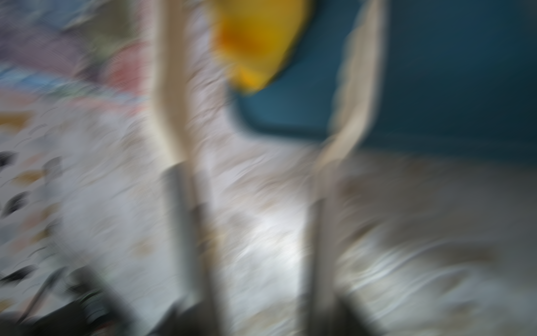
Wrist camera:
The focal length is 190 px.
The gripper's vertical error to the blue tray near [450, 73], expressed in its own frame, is 8.4 cm up.
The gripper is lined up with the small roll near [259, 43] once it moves 0.1 cm to the left and 9.8 cm up.
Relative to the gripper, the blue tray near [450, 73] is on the right.
